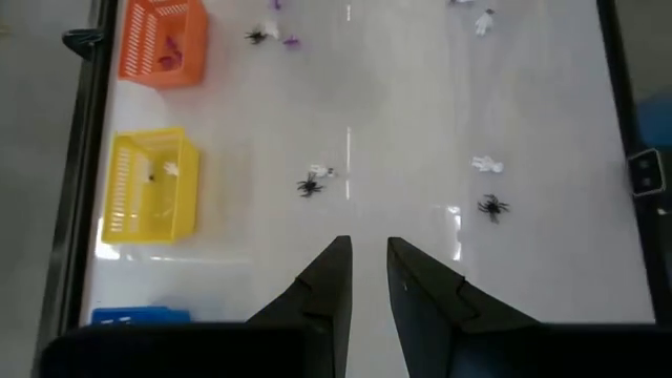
What's the depth of the spot at pixel (x=310, y=171) in this frame?
Approximately 45.3 centimetres
What's the spatial distance between the spot at pixel (x=442, y=258) and the spot at pixel (x=650, y=86)?
Approximately 30.6 centimetres
Compute the norm of the vector from the spot at pixel (x=156, y=196) to the spot at pixel (x=310, y=171).
Approximately 23.7 centimetres
What distance is the spot at pixel (x=289, y=45) from the camera at?
Approximately 49.7 centimetres
